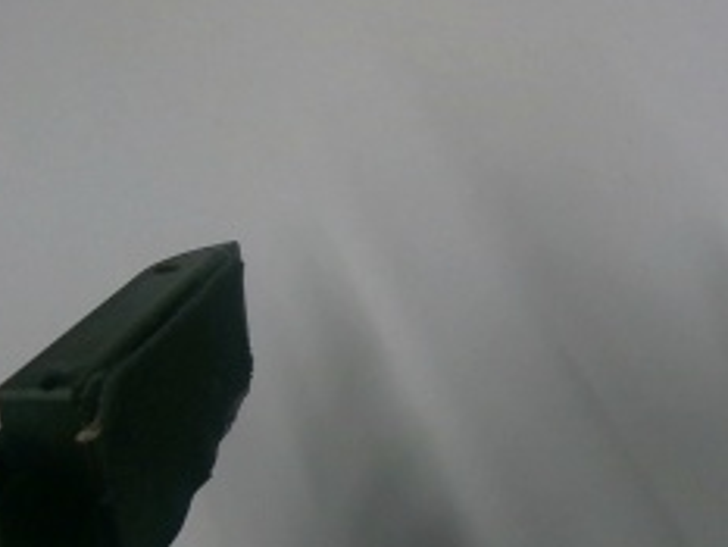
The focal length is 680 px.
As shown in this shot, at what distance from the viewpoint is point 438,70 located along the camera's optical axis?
0.566 feet

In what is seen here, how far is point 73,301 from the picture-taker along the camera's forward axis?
0.512ft

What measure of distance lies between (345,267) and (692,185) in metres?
0.084

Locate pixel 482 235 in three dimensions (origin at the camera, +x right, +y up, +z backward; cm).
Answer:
(2.7, 0.9, -15.2)

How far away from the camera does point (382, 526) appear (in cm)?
13.0

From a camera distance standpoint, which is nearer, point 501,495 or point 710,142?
point 501,495

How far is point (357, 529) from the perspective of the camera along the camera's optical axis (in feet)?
0.429

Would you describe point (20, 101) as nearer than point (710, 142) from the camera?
No

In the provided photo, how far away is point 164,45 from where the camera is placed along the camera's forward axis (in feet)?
0.602

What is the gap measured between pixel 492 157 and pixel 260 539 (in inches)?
3.77

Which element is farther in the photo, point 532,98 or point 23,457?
point 532,98

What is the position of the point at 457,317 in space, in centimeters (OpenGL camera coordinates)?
(2.0, -0.9, -14.5)

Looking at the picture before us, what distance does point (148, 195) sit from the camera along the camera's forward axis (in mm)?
165

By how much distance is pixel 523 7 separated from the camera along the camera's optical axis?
7.06 inches

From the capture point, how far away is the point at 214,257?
3.59 inches

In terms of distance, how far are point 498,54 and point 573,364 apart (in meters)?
0.085

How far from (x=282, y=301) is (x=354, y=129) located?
1.84 inches

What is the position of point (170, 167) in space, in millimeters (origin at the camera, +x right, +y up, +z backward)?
(-45, 25, -168)

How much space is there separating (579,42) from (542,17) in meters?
0.013

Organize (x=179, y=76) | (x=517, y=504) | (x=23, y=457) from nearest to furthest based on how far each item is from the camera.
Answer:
(x=23, y=457) < (x=517, y=504) < (x=179, y=76)

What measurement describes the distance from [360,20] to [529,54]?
0.152 ft

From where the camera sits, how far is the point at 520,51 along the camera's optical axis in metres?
0.173

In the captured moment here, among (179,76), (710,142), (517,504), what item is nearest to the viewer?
(517,504)
